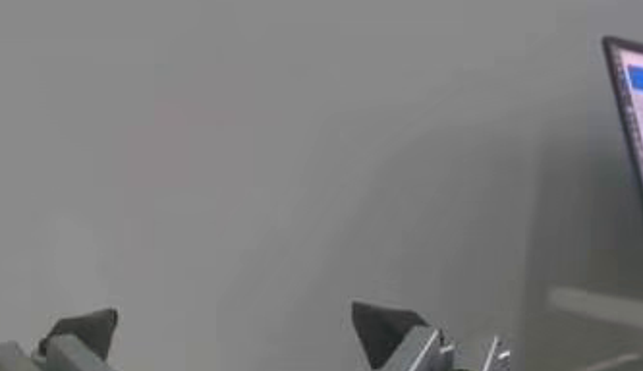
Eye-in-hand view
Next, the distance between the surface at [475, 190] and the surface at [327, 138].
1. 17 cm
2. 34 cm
1. 17 cm
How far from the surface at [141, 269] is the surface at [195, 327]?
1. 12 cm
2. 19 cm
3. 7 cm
3. 7 cm
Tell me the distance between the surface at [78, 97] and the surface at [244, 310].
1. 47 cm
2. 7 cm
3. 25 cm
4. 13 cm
3. 25 cm
